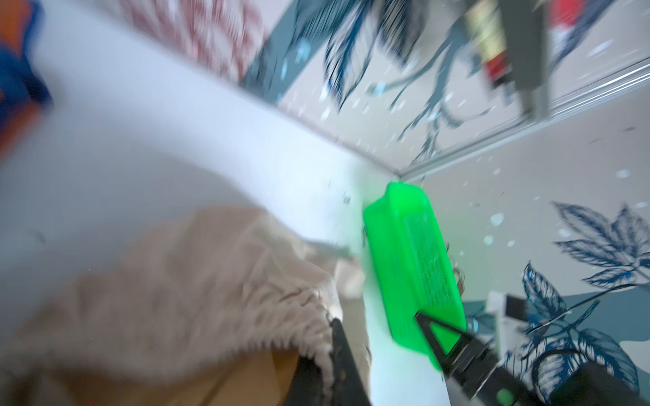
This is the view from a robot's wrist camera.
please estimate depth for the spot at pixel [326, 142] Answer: 558 millimetres
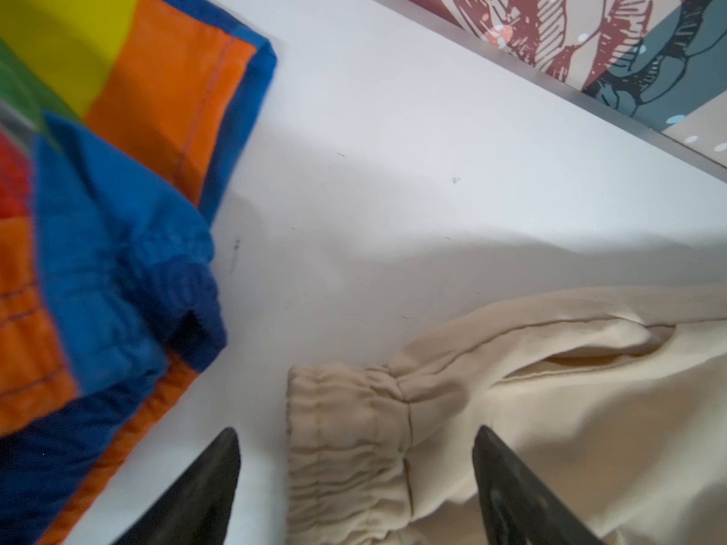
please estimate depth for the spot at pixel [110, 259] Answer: 79 millimetres
